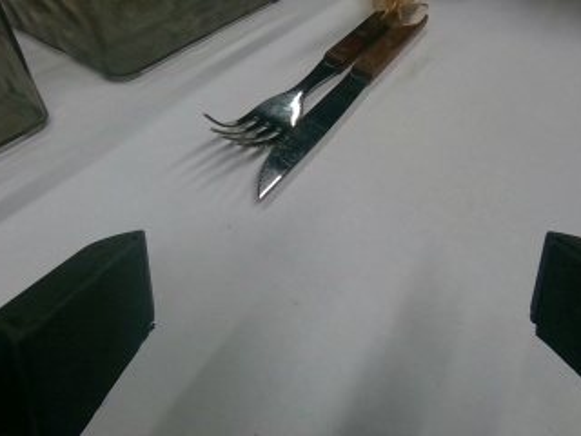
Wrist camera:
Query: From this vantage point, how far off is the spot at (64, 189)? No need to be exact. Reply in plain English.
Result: The spot at (64, 189) has a depth from the camera of 6 inches.
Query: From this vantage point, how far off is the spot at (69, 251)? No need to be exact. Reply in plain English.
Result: The spot at (69, 251) has a depth from the camera of 6 inches.
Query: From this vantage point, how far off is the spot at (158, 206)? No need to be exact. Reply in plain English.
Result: The spot at (158, 206) has a depth from the camera of 6 inches.
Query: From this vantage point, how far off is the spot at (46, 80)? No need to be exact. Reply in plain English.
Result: The spot at (46, 80) has a depth from the camera of 8 inches.
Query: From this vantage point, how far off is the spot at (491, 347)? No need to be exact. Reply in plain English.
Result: The spot at (491, 347) has a depth from the camera of 5 inches.
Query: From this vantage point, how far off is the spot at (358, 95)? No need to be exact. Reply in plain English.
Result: The spot at (358, 95) has a depth from the camera of 8 inches.
